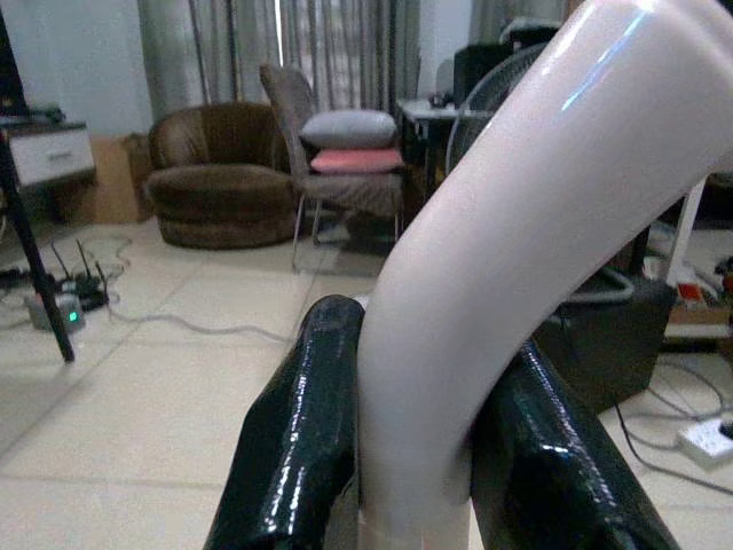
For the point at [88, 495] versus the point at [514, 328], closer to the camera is the point at [514, 328].
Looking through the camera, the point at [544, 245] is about 6.0 centimetres away.
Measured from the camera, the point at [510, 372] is 6.6 centimetres away.
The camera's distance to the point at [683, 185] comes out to 6.2 centimetres.
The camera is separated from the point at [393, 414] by 7.0 centimetres.
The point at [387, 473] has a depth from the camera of 7.4 centimetres.
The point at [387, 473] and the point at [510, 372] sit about 2.6 centimetres from each other.
